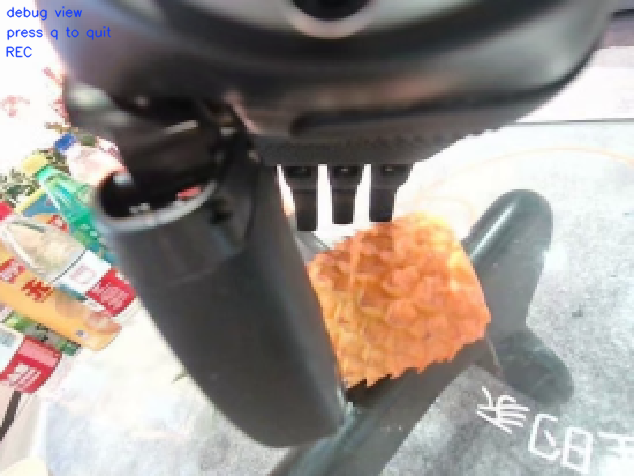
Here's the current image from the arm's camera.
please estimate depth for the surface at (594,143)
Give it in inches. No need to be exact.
10 inches.

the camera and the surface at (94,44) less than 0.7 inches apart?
No.

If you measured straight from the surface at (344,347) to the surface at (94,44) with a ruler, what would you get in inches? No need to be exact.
5 inches.

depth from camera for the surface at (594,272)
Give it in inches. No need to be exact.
7 inches.

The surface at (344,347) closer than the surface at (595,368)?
Yes.

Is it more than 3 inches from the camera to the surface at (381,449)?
Yes.

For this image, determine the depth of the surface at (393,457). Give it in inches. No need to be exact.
7 inches.

